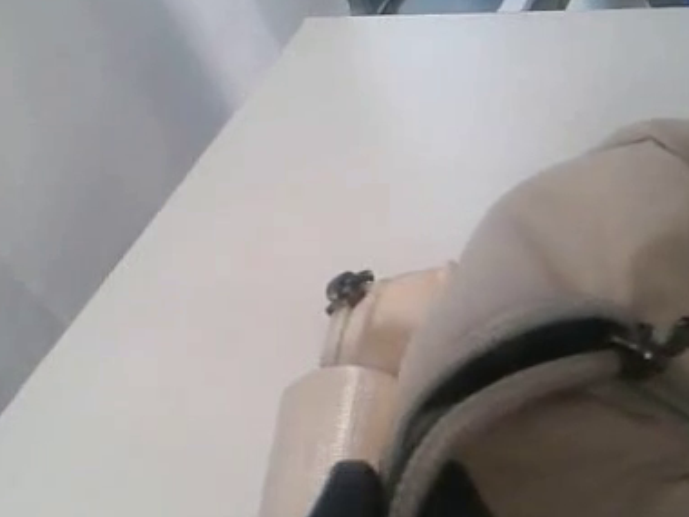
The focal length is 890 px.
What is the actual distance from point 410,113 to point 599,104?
5.10 inches

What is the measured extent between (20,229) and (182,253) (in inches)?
4.94

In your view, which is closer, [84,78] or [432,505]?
[432,505]

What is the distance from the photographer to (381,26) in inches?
28.34

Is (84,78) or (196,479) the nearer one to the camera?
(196,479)

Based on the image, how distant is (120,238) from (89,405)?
8.77 inches

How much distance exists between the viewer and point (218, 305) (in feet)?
1.753

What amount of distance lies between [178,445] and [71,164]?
0.937 feet

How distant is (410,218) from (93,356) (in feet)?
0.678

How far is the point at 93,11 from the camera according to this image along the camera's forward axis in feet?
2.220

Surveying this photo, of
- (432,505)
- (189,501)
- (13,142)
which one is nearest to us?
(432,505)

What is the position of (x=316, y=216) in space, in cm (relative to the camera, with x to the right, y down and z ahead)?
(-1.8, -2.6, 56.4)

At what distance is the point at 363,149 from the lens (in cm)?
60.1

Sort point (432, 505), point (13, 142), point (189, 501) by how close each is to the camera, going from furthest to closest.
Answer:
1. point (13, 142)
2. point (189, 501)
3. point (432, 505)

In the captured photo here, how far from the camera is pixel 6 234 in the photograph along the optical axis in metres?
0.622

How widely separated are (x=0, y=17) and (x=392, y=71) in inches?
10.53

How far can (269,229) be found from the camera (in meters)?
0.573

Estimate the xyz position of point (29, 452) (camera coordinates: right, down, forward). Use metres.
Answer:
(-0.172, 0.107, 0.499)

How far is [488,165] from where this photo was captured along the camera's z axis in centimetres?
53.9

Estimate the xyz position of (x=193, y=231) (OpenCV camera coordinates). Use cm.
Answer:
(-10.1, -1.8, 60.3)

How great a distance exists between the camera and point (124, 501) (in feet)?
1.465

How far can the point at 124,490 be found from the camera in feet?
1.485

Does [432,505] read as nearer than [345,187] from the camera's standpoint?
Yes
